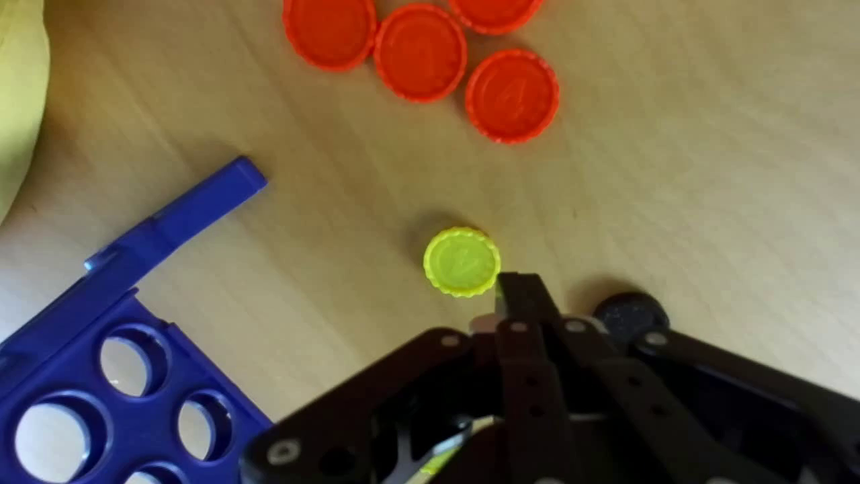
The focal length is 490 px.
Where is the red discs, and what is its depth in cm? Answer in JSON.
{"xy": [422, 54], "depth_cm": 16.5}
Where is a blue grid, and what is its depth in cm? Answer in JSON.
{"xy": [134, 421], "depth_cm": 16.0}
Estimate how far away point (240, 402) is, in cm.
19.5
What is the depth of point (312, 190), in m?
0.202
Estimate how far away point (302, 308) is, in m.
0.233
